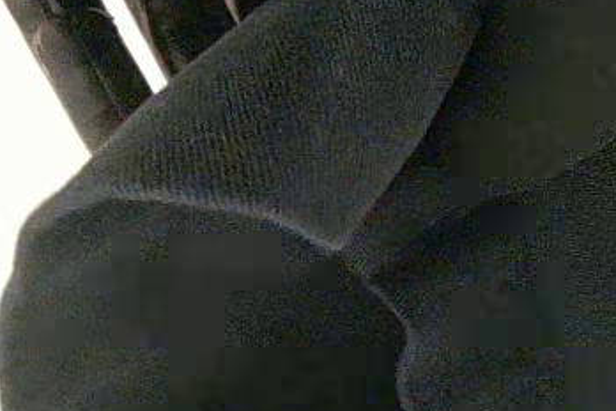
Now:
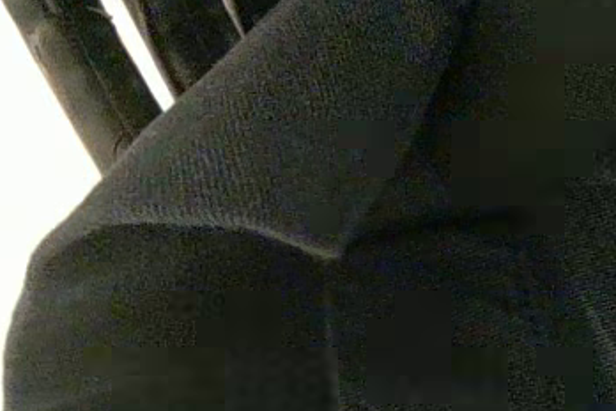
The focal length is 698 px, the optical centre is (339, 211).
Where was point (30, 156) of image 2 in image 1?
out of view
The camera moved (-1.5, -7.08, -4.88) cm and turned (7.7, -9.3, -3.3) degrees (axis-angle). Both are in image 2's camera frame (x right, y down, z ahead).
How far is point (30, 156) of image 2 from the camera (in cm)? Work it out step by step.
In image 1: out of view, so can't triangulate
Depth ≈ 66.9 cm
